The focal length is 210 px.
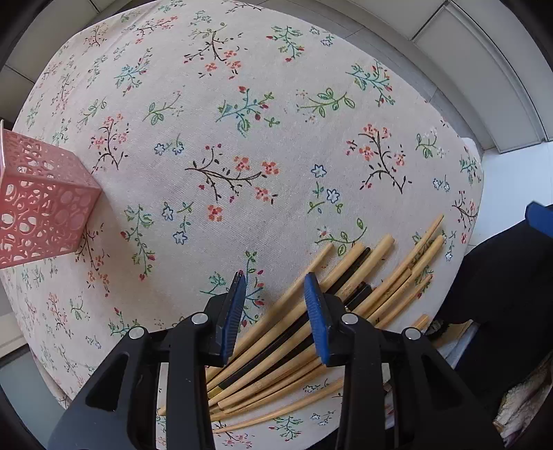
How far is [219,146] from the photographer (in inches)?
5.21

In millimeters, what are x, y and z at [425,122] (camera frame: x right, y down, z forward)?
(134, -94, 140)

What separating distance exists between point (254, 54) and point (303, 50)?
4.2cm

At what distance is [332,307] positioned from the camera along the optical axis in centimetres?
8.9

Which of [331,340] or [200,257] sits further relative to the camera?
[200,257]

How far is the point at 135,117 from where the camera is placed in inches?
5.02

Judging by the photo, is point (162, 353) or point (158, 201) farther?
point (158, 201)

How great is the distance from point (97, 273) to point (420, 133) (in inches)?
11.73

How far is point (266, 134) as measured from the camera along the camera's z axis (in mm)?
134

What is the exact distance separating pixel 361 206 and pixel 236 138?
0.315 ft

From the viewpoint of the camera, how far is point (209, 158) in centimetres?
13.2

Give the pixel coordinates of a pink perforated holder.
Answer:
[37, 204]

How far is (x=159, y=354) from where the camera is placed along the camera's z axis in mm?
63

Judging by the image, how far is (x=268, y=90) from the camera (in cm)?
13.3

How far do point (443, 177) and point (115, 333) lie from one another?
0.320m

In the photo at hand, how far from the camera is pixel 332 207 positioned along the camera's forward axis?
137mm

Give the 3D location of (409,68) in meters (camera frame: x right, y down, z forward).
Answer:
(0.396, -0.475, 0.409)

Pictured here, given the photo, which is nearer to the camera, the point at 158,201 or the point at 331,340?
the point at 331,340

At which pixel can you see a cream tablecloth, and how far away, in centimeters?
(241, 103), 13.2 centimeters
